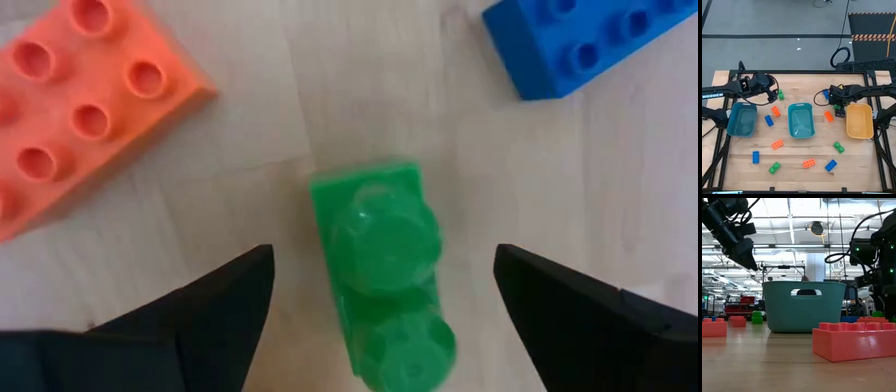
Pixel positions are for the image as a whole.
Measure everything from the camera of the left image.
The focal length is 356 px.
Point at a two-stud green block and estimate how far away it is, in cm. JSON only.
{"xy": [380, 261], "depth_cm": 8.7}
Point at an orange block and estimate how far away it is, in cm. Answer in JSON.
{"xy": [75, 103], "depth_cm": 8.2}
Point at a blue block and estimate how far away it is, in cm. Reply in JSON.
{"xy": [572, 43], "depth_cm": 9.6}
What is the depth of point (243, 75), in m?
0.105
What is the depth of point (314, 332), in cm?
12.6
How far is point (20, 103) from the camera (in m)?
0.080
